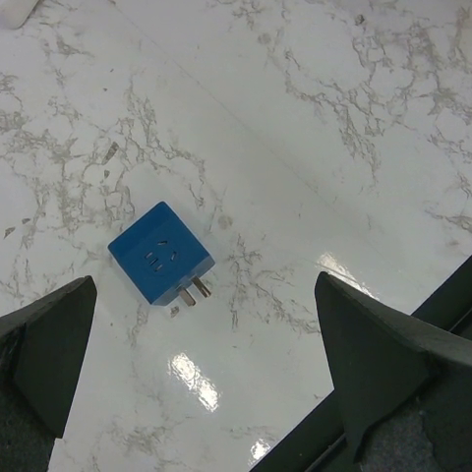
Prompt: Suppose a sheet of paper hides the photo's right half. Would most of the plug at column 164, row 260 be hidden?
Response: no

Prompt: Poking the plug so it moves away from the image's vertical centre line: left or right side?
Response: right

